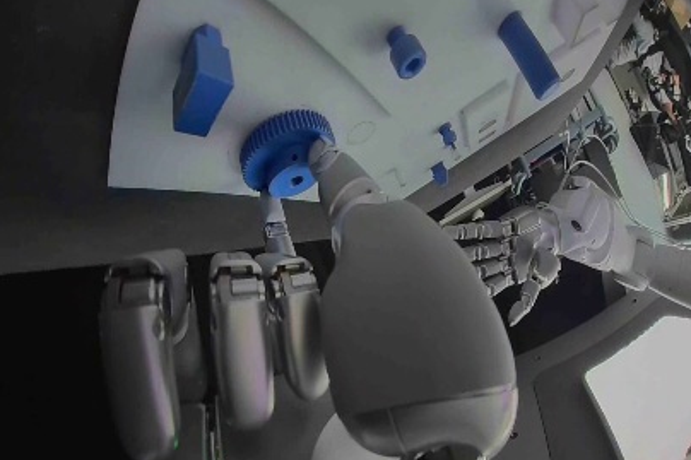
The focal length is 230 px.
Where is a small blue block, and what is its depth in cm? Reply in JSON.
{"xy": [202, 86], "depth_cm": 5.3}
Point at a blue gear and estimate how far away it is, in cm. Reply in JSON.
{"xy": [274, 154], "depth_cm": 12.4}
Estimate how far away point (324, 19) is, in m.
0.063
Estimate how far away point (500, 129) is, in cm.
23.7
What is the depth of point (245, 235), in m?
0.249
